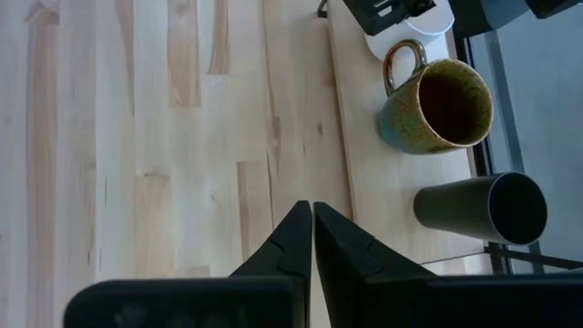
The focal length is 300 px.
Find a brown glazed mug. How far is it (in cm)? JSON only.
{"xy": [435, 117], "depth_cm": 39.1}
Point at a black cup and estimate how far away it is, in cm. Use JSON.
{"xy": [478, 217], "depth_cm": 30.4}
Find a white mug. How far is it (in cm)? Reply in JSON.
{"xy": [424, 27], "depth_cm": 36.8}
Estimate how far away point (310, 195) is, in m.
0.435
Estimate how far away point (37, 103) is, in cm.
37.1
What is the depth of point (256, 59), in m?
0.446
